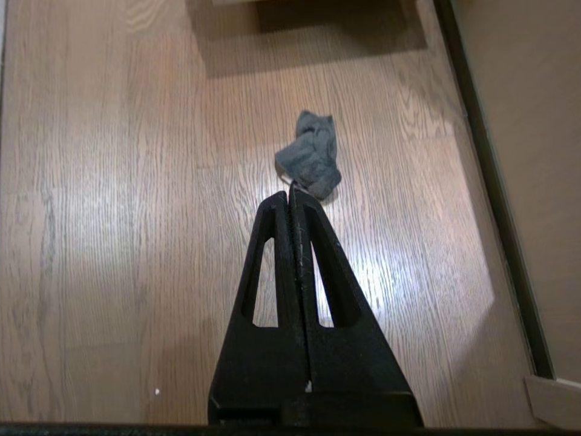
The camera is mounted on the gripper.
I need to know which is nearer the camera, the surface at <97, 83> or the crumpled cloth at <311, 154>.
The crumpled cloth at <311, 154>.
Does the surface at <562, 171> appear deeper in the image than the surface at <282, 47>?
No.
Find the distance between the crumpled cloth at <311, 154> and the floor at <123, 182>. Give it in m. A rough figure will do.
0.35 metres.
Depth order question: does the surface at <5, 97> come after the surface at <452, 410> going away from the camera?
Yes.
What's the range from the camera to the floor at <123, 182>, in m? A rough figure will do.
0.70 metres.
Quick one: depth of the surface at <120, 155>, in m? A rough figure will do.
0.72 metres.
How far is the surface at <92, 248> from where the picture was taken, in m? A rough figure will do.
0.67 metres.
